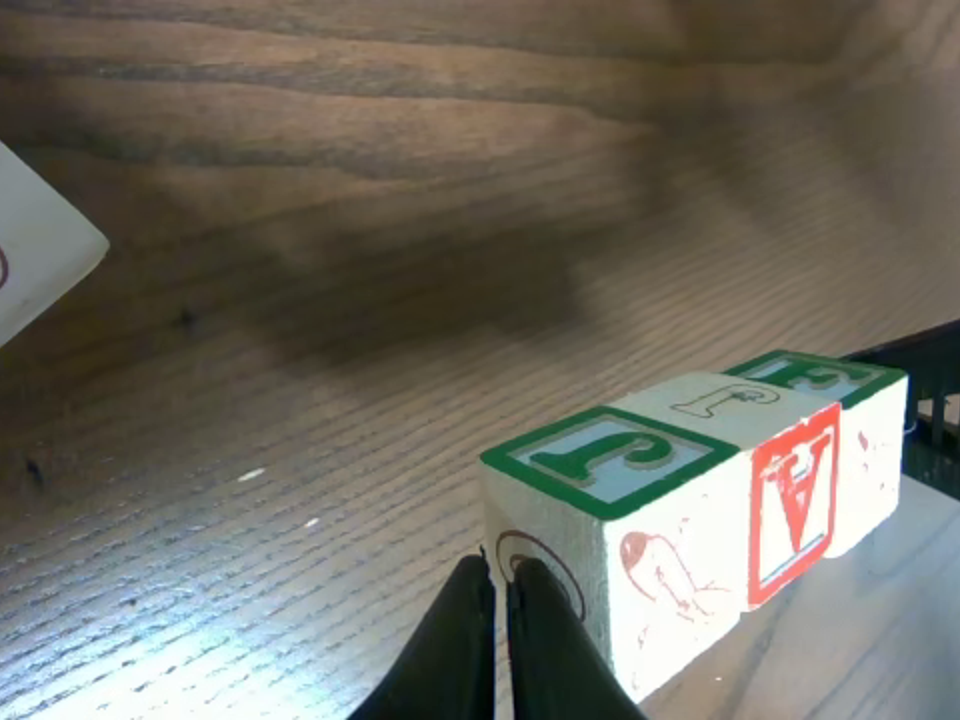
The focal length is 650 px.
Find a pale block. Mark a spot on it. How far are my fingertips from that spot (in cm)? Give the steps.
Where the fingertips would meet: at (499, 591), depth ≈ 9.5 cm
Pale block: at (663, 493), depth ≈ 8.5 cm
Ahead = object depth - fingertip depth = 8.5 - 9.5 = -1.0 cm
Right of the fingertips ≈ 2.1 cm
Down from the fingertips ≈ -1.7 cm
Distance = √(ahead² + right² + down²) = √((-1.0)² + 2.1² + (-1.7)²) = 2.9 cm
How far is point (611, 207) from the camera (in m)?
0.20
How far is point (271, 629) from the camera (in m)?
0.14
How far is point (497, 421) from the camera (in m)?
0.18
